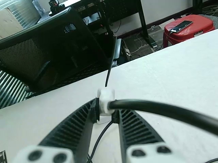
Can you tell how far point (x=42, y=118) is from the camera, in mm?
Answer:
417 mm
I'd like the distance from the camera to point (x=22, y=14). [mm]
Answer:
1502 mm
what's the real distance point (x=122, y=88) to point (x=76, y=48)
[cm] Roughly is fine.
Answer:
41 cm
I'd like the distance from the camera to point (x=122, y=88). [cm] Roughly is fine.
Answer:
40 cm
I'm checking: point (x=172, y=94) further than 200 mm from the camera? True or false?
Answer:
True
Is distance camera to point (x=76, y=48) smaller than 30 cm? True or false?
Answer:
False
